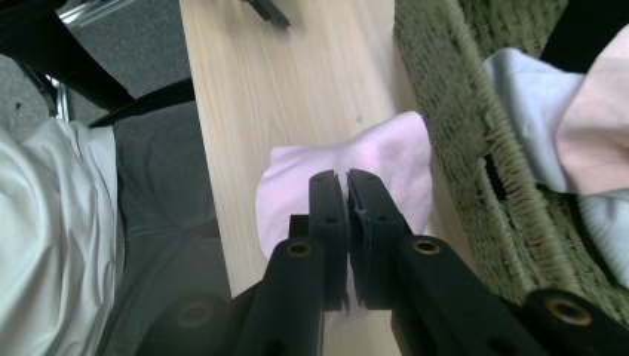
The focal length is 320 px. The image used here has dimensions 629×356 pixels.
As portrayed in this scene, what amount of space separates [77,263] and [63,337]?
2.73 inches

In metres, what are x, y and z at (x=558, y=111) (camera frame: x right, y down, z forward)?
(0.161, -0.043, 0.211)

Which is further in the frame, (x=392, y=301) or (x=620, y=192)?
(x=620, y=192)

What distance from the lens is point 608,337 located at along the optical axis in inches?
1.94

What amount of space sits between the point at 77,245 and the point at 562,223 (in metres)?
0.44

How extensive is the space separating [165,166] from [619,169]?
0.43 metres

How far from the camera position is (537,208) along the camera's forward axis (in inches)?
5.40

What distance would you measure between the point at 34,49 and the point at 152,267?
321mm

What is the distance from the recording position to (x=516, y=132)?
0.21 meters

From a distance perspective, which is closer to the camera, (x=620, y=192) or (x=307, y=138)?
(x=620, y=192)

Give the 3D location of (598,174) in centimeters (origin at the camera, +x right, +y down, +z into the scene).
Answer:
(18.0, -0.2, 20.2)

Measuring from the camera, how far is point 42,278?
29.3 cm

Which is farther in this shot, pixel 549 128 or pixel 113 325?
pixel 113 325

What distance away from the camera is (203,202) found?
417mm

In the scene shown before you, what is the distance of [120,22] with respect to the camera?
1.25 meters

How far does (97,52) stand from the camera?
1256 mm

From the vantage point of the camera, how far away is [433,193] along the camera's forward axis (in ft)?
0.85

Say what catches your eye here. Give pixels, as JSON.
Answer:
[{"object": "sock", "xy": [386, 159]}]
